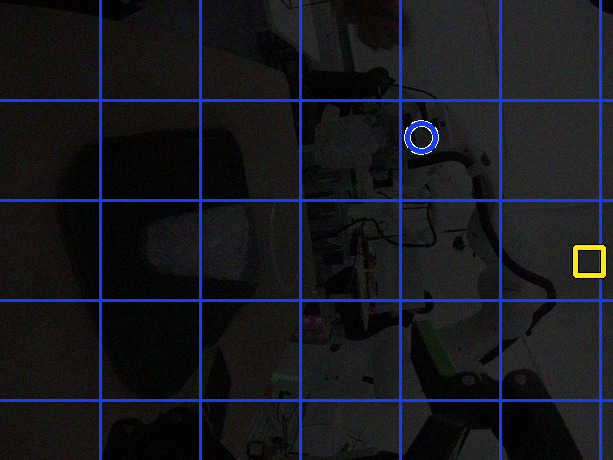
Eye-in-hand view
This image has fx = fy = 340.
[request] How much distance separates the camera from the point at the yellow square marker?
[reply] Around 360.8cm.
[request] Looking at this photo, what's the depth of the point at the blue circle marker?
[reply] Around 50.8cm.
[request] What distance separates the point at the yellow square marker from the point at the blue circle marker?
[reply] Around 470.5cm.
